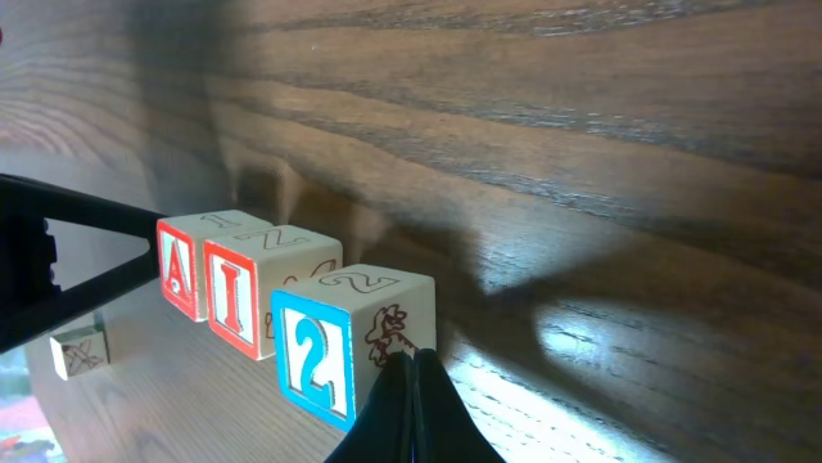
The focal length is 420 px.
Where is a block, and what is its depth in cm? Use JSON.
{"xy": [355, 315], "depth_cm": 8.6}
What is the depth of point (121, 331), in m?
0.305
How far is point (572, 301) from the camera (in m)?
0.085
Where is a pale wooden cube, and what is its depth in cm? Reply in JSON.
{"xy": [184, 232], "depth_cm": 13.3}
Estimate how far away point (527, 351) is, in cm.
9.4
